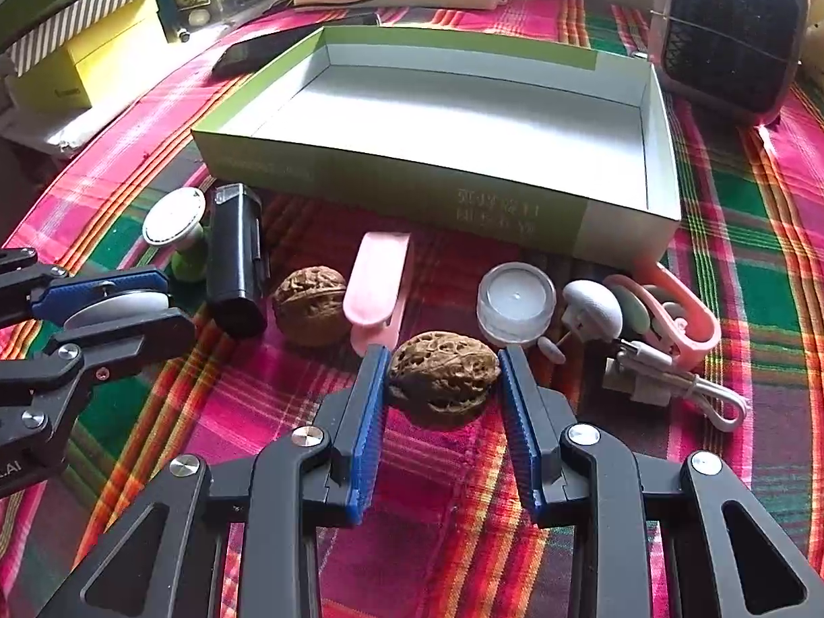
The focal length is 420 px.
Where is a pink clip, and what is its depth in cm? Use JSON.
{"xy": [381, 276], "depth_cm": 14.3}
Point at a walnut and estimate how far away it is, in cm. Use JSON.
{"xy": [440, 383], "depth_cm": 10.2}
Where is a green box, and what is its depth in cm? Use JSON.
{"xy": [542, 145], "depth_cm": 22.3}
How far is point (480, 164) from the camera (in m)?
0.214
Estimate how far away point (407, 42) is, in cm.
27.2
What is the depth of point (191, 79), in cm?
33.0
